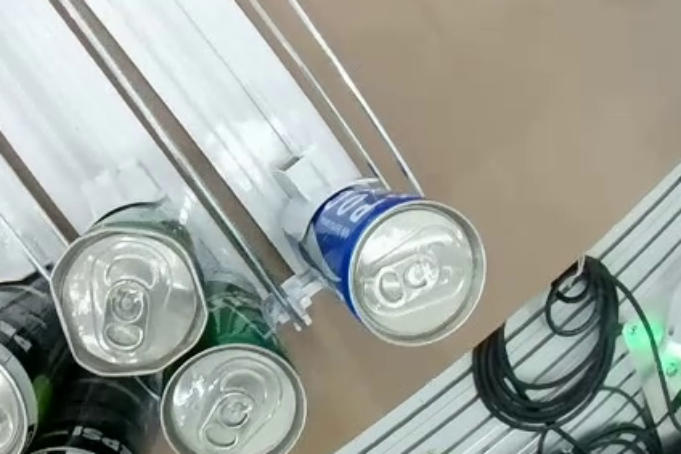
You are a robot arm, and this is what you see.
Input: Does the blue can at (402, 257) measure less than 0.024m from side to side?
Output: no
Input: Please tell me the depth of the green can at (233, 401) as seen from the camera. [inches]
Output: 7.8in
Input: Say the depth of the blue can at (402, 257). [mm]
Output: 193mm
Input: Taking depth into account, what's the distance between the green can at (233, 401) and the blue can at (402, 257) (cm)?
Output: 7.6cm
